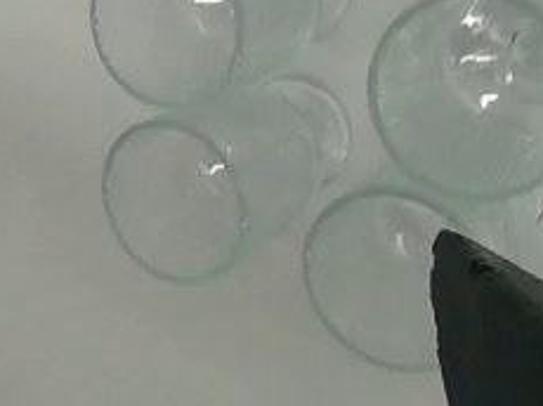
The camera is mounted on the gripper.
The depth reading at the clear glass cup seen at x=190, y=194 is 362 millimeters.
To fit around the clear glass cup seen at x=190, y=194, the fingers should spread 58 millimeters.
